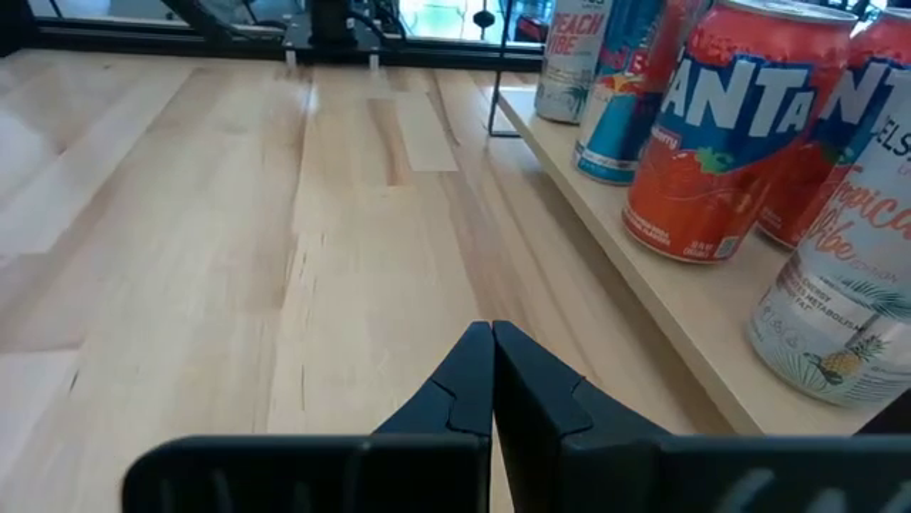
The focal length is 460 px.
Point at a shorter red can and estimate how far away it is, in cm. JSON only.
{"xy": [705, 136], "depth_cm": 21.1}
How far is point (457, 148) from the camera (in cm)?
44.6
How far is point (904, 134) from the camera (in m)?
0.14
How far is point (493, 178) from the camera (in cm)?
40.5
